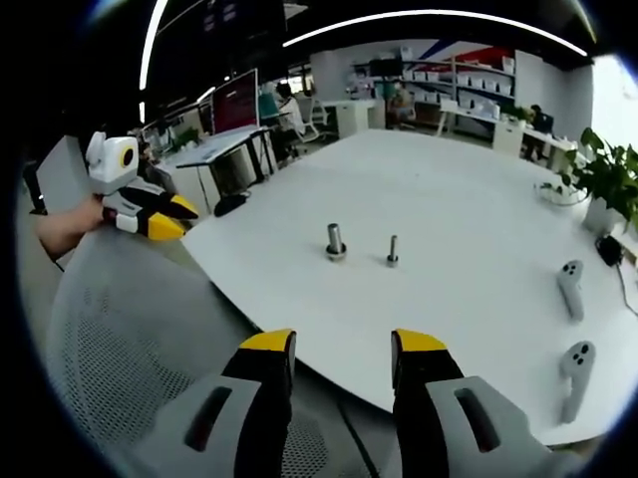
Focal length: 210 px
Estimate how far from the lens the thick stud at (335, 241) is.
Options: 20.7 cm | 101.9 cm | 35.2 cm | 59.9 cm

35.2 cm

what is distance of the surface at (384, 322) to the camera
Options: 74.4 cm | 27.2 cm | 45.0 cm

27.2 cm

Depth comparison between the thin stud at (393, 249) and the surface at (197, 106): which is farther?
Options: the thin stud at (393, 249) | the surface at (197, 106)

the surface at (197, 106)

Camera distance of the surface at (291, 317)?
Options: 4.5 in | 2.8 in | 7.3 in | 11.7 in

11.7 in

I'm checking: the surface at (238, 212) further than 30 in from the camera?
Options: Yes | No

No

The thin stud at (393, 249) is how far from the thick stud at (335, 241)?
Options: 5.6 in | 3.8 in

3.8 in

